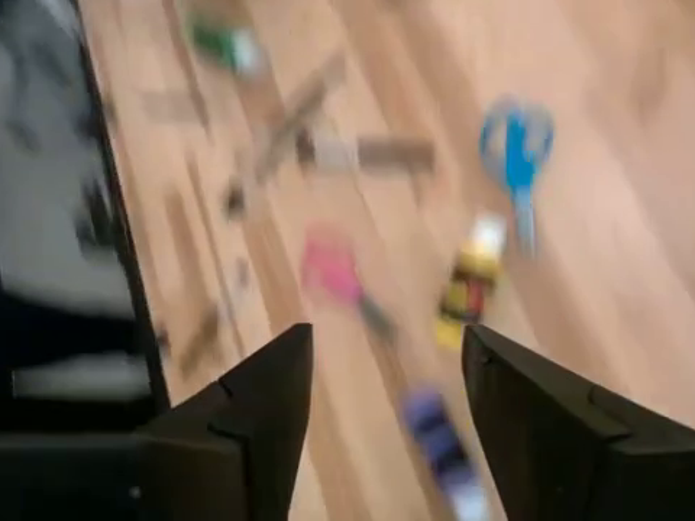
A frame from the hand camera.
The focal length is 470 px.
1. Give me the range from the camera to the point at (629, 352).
~342 millimetres
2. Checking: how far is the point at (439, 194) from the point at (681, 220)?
~180 millimetres
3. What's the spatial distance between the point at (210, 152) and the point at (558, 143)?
~348 millimetres
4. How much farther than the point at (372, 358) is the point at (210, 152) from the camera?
~99 millimetres
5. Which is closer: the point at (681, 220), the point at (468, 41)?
the point at (681, 220)
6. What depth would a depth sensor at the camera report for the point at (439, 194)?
~412 millimetres
